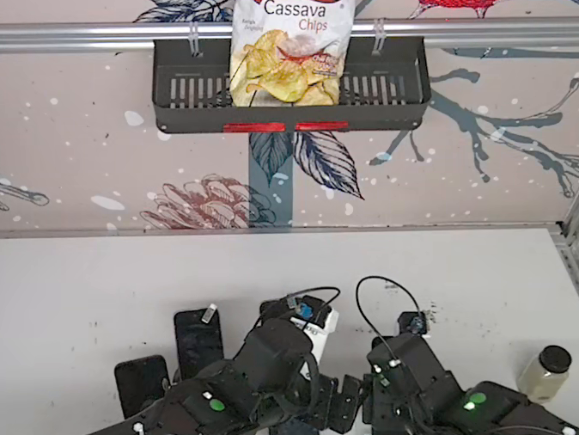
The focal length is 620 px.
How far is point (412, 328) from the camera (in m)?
0.770
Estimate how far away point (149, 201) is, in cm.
122.9
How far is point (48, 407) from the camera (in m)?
0.990
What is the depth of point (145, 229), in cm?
127.7
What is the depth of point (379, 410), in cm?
78.3
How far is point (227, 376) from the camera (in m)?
0.648
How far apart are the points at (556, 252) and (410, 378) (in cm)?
71.8
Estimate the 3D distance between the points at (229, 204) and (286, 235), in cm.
13.1
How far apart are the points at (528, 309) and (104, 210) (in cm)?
81.9
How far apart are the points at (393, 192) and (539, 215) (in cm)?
30.3
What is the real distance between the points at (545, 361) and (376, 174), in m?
0.464
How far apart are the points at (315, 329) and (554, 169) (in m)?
0.727
